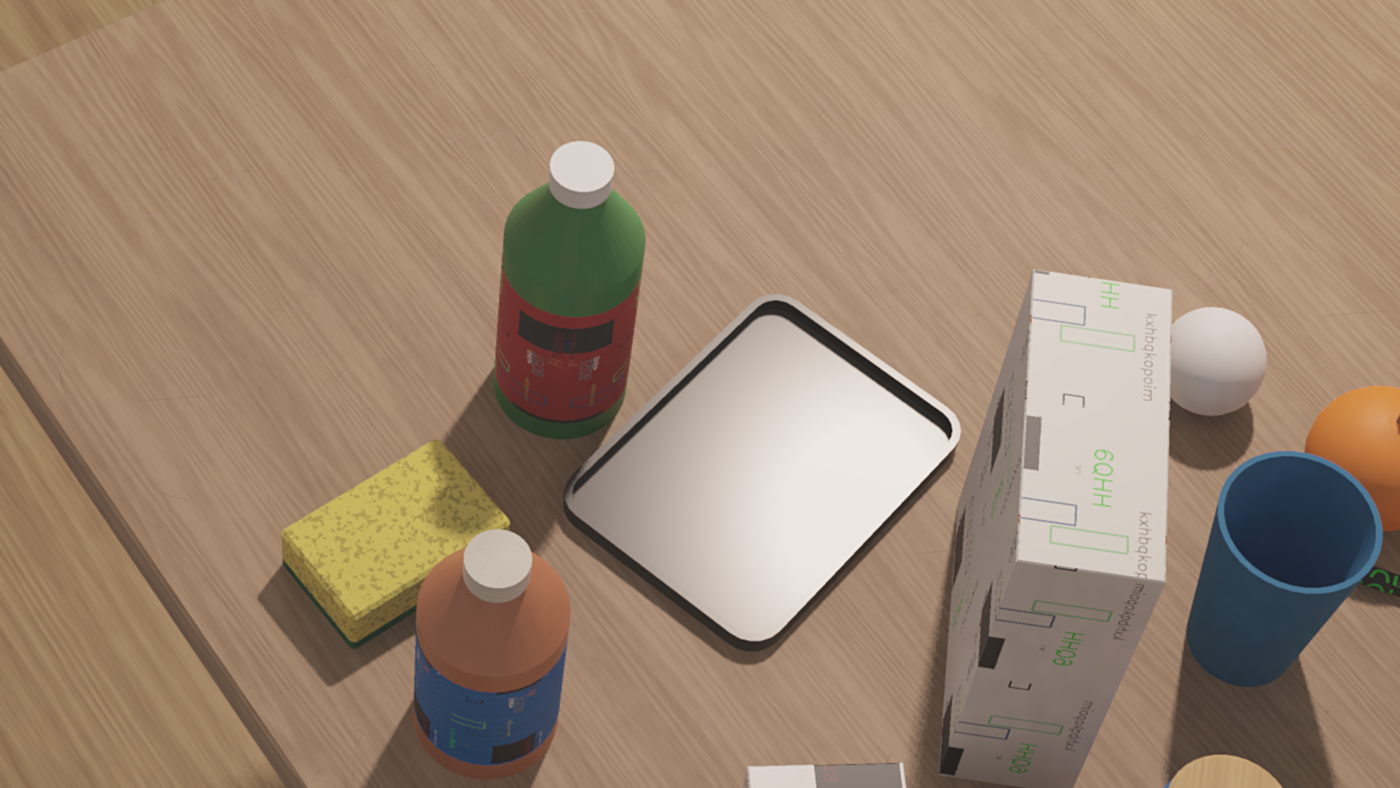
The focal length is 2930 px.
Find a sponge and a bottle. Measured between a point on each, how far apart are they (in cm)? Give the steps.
Sponge: pixel (386, 540), depth ≈ 142.4 cm
Bottle: pixel (568, 298), depth ≈ 140.2 cm
Difference in the image plane ≈ 14.7 cm
Depth difference = 142.4 - 140.2 = 2.2 cm
Total distance = √(difference in the image plane² + depth difference²) = √(14.7² + 2.2²) = 14.9 cm
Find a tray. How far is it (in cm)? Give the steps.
Location: (761, 471)
Edge pixels: (670, 381), (856, 557)
Span in pixels = √((856 - 670)² + (557 - 381)²) = 256 px
Actual span ≈ 13.8 cm
Distance = focal length · actual span / span in pixels = 2930 · 13.8 / 256 = 157.9 cm
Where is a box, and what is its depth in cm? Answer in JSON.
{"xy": [1059, 531], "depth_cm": 125.9}
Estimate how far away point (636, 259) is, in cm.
141.1
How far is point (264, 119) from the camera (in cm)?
160.1
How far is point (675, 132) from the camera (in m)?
1.624
